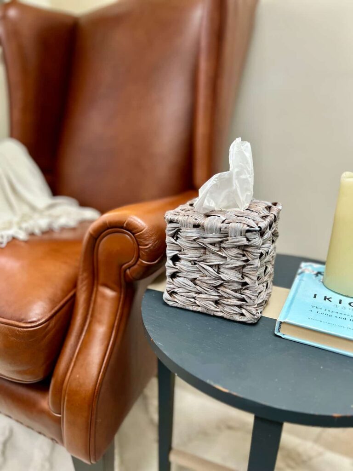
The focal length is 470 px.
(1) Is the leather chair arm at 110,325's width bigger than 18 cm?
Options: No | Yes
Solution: No
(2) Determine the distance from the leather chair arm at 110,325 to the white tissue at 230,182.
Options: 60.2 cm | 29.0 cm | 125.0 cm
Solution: 29.0 cm
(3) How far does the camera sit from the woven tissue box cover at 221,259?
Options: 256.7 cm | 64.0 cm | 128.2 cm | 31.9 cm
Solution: 64.0 cm
